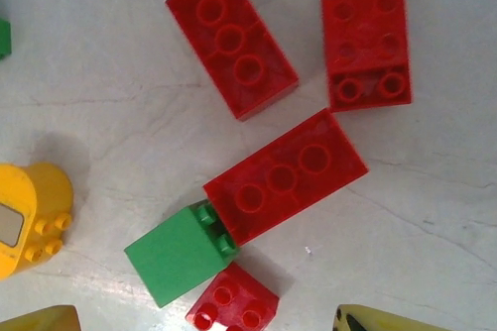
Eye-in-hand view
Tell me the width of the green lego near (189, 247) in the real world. around 3.1 cm
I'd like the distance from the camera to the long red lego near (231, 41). around 17.2 cm
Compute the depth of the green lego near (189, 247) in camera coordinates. around 17.0 cm
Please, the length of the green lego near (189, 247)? around 4.4 cm
